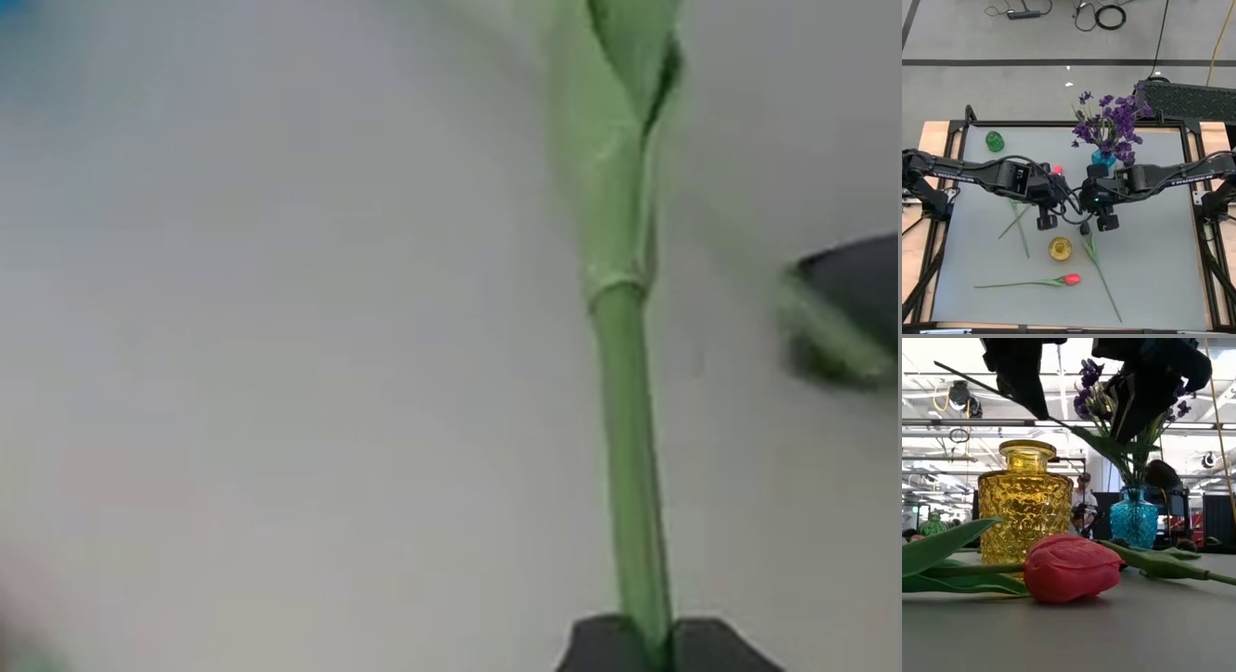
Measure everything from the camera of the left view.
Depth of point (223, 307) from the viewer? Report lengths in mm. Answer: Roughly 303mm
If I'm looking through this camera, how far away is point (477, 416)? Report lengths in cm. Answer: Roughly 28.9cm
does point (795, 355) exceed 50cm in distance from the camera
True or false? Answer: False
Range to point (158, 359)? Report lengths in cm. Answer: Roughly 30.2cm
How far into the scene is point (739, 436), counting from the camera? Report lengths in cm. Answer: Roughly 28.1cm
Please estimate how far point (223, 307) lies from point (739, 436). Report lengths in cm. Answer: Roughly 12.0cm
